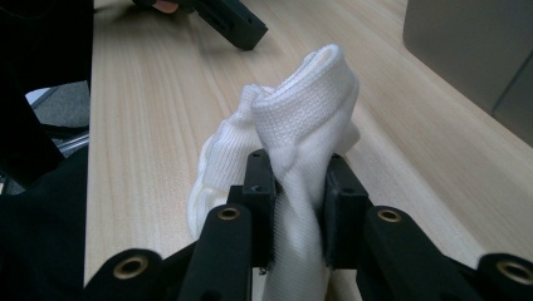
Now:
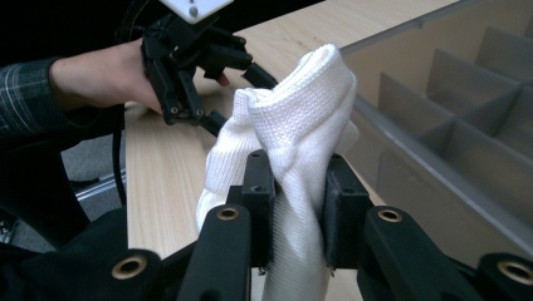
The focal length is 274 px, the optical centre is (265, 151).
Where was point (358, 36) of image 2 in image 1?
out of view
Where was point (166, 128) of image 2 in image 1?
[150, 32]
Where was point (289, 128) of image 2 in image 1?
moved
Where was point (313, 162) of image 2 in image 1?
moved
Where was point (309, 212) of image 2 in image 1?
moved
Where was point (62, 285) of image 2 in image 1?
[13, 238]
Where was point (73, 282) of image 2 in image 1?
[28, 235]
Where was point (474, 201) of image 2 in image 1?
out of view
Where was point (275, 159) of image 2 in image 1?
moved
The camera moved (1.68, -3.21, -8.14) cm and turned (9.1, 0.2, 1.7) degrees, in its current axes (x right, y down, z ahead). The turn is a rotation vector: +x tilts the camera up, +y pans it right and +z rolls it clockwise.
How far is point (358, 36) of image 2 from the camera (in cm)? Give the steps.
Match in image 1: out of view, so can't triangulate
Estimated depth ~ 37.3 cm
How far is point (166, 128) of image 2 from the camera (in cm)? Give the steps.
Match in image 1: (150, 32)
Lens distortion: small
With the camera's turn undone = (150, 32) rotated by (-9.1, -0.2, -1.7) degrees = (152, 84)
Shift in y = 84 - 128 = -44 px
Pixels from centre = 84 - 151 = -67 px
Depth = (focal length * move down - pixels from centre * move ahead) / shift = (274 * (-3.21) - (-67) * (-8.14)) / (-44) = (-879.54 - 545.38) / (-44) = -1424.92 / (-44) = 32.4 cm
